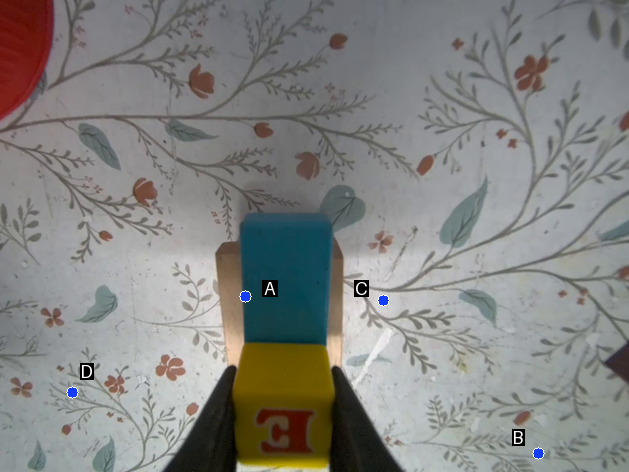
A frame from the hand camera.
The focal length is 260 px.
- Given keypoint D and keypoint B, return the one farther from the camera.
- Keypoint B is further away.
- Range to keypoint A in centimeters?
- Keypoint A sits about 8.7 centimetres away.
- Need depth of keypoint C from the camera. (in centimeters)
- Estimated at 14.3 centimetres.
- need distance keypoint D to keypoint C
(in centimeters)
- About 18.8 centimetres, straight-line.
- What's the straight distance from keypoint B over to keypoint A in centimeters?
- It's about 20.9 centimetres.
